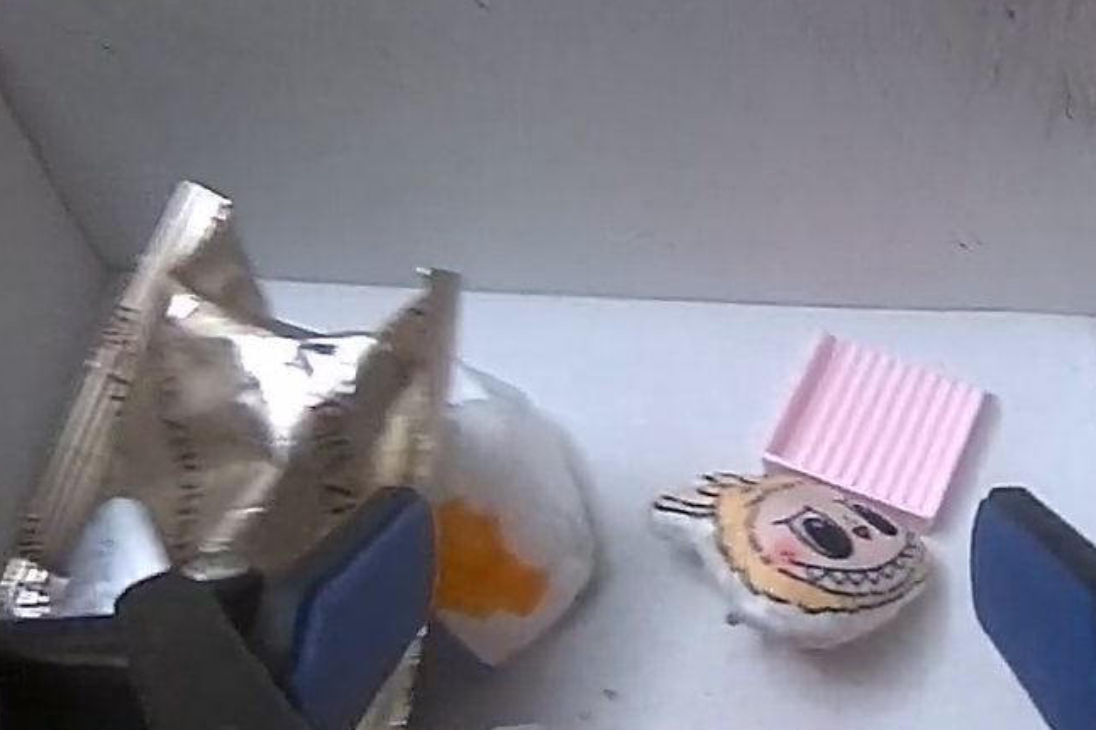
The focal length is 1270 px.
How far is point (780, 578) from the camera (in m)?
0.230
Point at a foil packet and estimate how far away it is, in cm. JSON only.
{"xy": [249, 434], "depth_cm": 21.0}
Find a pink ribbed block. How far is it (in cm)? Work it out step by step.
Location: (881, 425)
Edges: (791, 396), (961, 458)
Span in pixels = sqrt((961 - 791)^2 + (458 - 396)^2) = 181 px
Physical span ≈ 4.3 cm
Depth = focal length * physical span / span in pixels = 1270 * 4.3 / 181 = 30.2 cm
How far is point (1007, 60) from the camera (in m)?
0.250
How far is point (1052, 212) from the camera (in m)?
0.282
